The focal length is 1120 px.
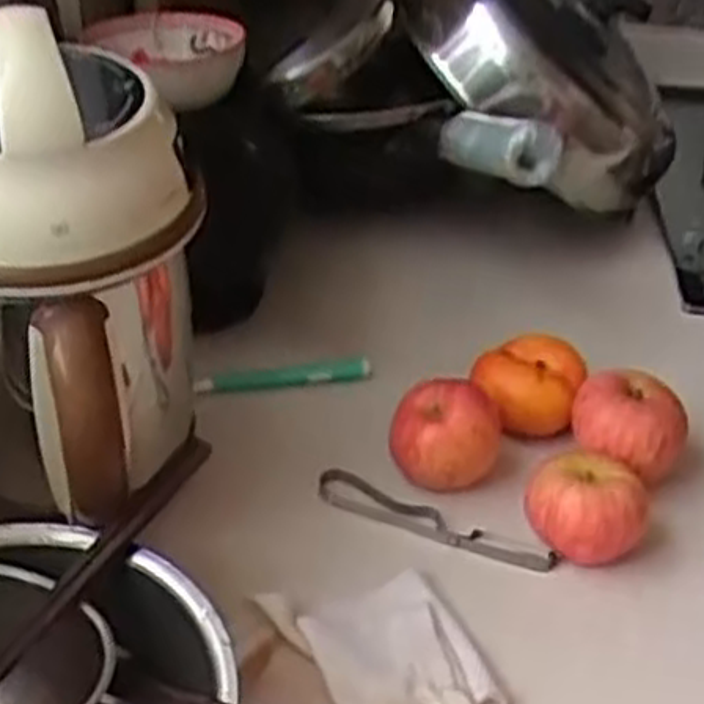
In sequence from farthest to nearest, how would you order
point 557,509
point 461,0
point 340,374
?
point 461,0
point 340,374
point 557,509

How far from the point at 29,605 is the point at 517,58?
65.3cm

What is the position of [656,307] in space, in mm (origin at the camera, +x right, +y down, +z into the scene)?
(258, -38, 958)

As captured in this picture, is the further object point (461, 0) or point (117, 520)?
point (461, 0)

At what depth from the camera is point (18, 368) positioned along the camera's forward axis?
61.3cm

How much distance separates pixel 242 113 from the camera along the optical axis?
0.872 meters

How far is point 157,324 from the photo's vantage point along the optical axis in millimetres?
712

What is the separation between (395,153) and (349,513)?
0.364 meters

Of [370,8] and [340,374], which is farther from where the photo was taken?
[370,8]

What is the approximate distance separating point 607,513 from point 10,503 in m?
0.357

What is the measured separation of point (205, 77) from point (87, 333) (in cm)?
31.4

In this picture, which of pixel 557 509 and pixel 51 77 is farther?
pixel 557 509

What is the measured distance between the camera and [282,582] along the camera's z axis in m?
0.732

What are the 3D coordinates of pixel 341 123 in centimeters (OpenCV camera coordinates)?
(-0.9, -19.4, 96.7)

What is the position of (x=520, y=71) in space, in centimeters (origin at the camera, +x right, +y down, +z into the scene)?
(14.9, -24.6, 100.6)

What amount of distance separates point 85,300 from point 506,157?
1.219 feet

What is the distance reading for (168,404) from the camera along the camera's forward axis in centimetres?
75.4

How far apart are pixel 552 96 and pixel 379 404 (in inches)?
12.73

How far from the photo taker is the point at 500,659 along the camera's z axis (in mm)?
632

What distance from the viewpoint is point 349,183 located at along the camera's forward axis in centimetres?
99.0

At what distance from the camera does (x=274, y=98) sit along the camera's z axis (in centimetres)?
88.7

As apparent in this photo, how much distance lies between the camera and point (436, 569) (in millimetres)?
697

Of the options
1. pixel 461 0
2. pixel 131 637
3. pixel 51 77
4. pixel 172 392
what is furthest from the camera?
pixel 461 0
